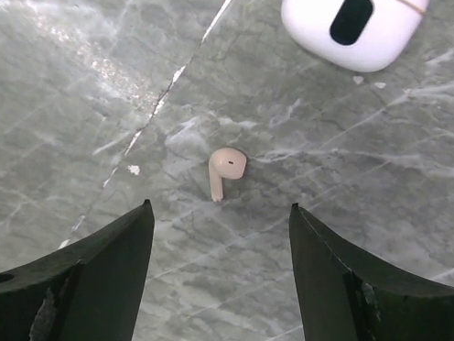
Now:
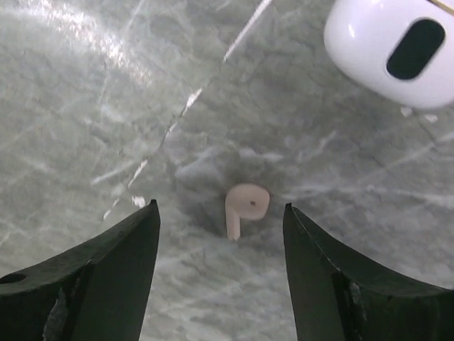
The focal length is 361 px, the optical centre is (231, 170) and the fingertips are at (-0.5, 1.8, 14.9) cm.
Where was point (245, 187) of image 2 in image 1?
[224, 150]
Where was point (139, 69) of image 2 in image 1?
[133, 50]
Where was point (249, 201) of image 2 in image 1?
[228, 161]
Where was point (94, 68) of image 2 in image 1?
[96, 51]
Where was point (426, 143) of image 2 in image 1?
[378, 107]
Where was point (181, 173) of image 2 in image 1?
[170, 142]
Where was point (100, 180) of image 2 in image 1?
[100, 150]
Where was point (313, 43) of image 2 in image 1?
[276, 23]
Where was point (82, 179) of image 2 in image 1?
[85, 150]
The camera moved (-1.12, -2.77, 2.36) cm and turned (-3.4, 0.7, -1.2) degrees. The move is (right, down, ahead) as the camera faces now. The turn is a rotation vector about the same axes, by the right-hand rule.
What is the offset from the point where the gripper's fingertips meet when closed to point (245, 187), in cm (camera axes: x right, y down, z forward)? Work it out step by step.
Same point in image 1: (224, 150)
Lens distortion: small
Corrected for the turn = (224, 150) rotated by (3.4, -0.7, 1.2) degrees = (220, 128)
Shift in y = 128 - 187 = -59 px
Pixels from centre = 128 - 170 = -42 px
Depth = (focal length * move down - pixels from centre * move ahead) / shift = (361 * (-2.77) - (-42) * 2.36) / (-59) = (-999.97 - (-99.12)) / (-59) = -900.85 / (-59) = 15.3 cm
Right of the camera = (x - centre x) * depth / focal length = (245 - 231) * 15.3 / 361 = 0.6 cm
Down from the camera = (y - centre y) * depth / focal length = (187 - 170) * 15.3 / 361 = 0.7 cm
From the fingertips = (right, down, depth) - fingertips = (0.6, 0.7, 15.3) - (-0.5, 1.8, 14.9) = (1.1, -1.1, 0.4) cm
Between the fingers? maybe
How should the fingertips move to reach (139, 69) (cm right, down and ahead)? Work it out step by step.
Same point in image 1: (133, 50)
Lens distortion: small
Corrected for the turn = (133, 50) rotated by (3.4, -0.7, 1.2) degrees = (129, 23)
Shift in y = 23 - 69 = -46 px
Pixels from centre = 23 - 170 = -147 px
Depth = (focal length * move down - pixels from centre * move ahead) / shift = (361 * (-2.77) - (-147) * 2.36) / (-46) = (-999.97 - (-346.92)) / (-46) = -653.05 / (-46) = 14.2 cm
Right of the camera = (x - centre x) * depth / focal length = (139 - 231) * 14.2 / 361 = -3.6 cm
Down from the camera = (y - centre y) * depth / focal length = (69 - 170) * 14.2 / 361 = -4.0 cm
From the fingertips = (right, down, depth) - fingertips = (-3.6, -4.0, 14.2) - (-0.5, 1.8, 14.9) = (-3.1, -5.8, -0.7) cm
Between the fingers? no
